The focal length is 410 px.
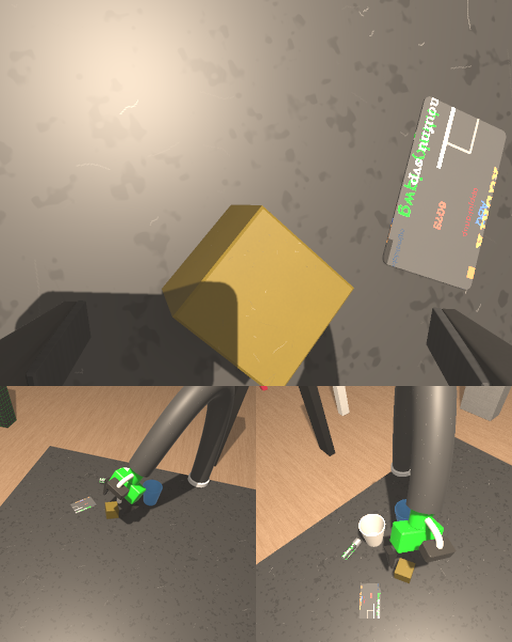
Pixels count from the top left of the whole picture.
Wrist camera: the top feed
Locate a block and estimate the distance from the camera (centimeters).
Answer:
[256,294], 13.2 centimeters

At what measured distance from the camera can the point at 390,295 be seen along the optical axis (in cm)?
19.8

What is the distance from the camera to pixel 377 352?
0.641 feet

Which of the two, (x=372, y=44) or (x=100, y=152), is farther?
(x=372, y=44)

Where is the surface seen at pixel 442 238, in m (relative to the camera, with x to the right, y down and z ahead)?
(0.093, 0.023, 0.207)

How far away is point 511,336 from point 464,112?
12.0 cm

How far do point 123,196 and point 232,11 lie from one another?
0.092 m

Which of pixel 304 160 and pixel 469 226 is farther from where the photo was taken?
pixel 469 226

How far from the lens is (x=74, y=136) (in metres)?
0.158

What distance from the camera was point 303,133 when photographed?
0.611ft

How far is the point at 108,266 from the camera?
161 millimetres

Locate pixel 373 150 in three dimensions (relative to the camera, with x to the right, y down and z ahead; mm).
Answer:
(56, -20, 197)

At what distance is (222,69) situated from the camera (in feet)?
0.577

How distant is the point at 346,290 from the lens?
142 millimetres

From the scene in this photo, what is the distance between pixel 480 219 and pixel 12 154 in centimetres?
21.7

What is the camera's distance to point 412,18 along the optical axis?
205 mm

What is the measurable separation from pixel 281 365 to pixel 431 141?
134 mm

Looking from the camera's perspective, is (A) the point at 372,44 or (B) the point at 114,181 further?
(A) the point at 372,44

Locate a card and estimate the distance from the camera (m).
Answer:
[445, 195], 0.208 m
